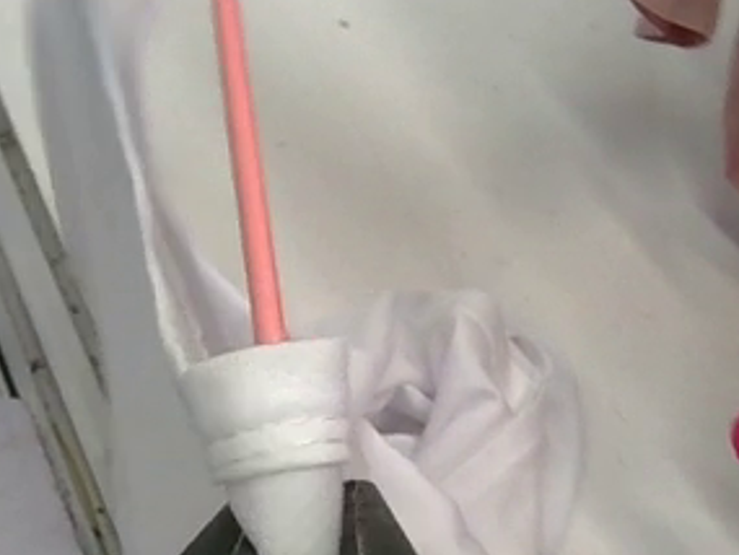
point (447,341) depth estimate (m) = 0.505
point (213,255) depth (m) = 0.538
Euclidean distance point (213,255) to point (89,475) (m) = 0.135
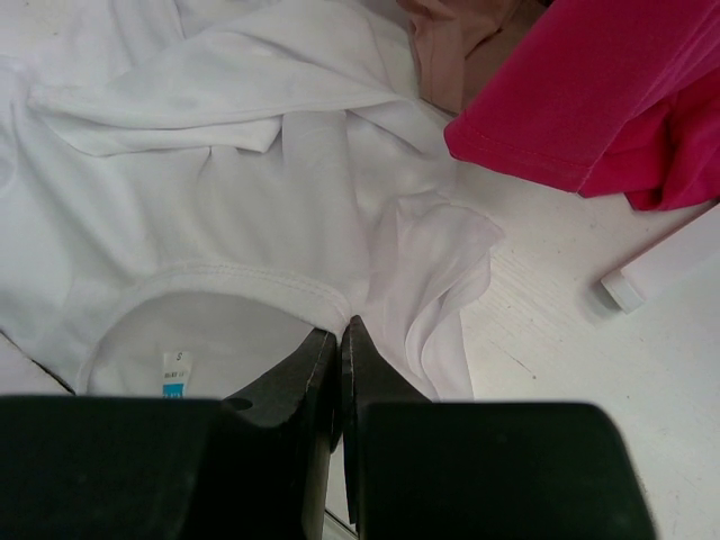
point (334,223) depth estimate (m) = 0.282
point (80,123) depth (m) = 0.295
Euclidean distance point (334,223) to point (599,133) (m) = 0.154
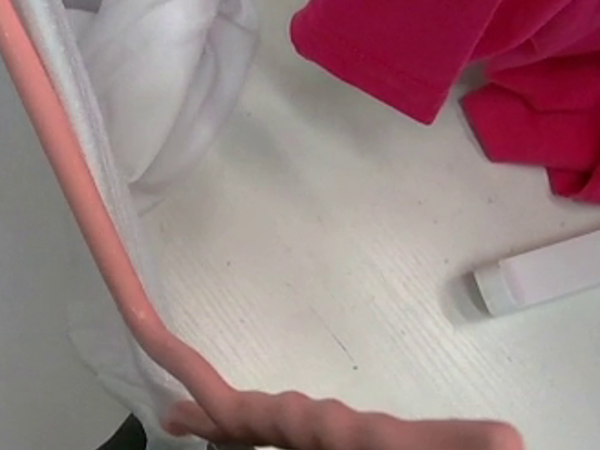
point (591,156) depth estimate (m) = 0.445
point (540,282) depth (m) = 0.415
Euclidean distance point (344,198) to point (567,286) (m) = 0.135
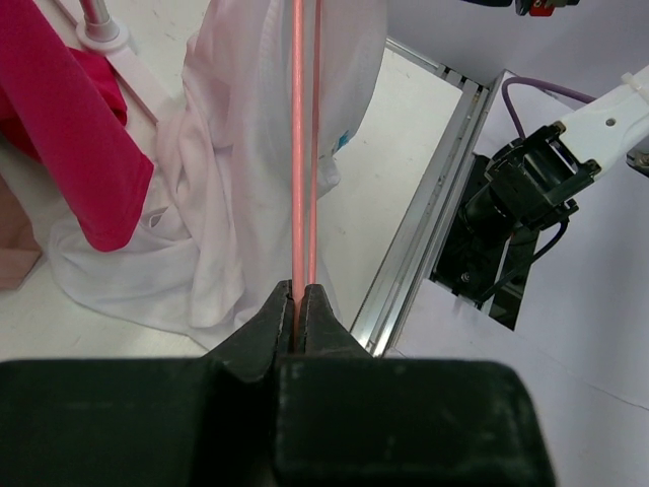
point (598,321) depth estimate (m) = 0.481
point (75,185) depth (m) = 0.225
Euclidean distance point (598,321) to point (44,203) (m) = 0.631
